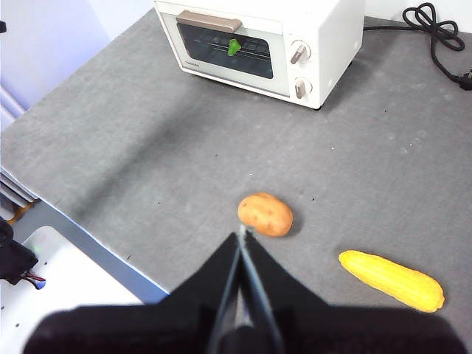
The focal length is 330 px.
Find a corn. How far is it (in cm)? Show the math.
Location: (414, 287)
Edges: (385, 292), (397, 264)
Size in pixels = sqrt((397 - 385)^2 + (292 - 264)^2) = 30 px
True size ≈ 4.0 cm
Distance = focal length * true size / size in pixels = 330 * 4.0 / 30 = 44.0 cm
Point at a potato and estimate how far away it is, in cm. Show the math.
Location: (261, 210)
Edges: (242, 200), (290, 228)
Size in pixels = sqrt((290 - 242)^2 + (228 - 200)^2) = 56 px
True size ≈ 8.7 cm
Distance = focal length * true size / size in pixels = 330 * 8.7 / 56 = 51.3 cm
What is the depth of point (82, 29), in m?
1.507
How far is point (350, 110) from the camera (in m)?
0.658
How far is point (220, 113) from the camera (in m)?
0.722
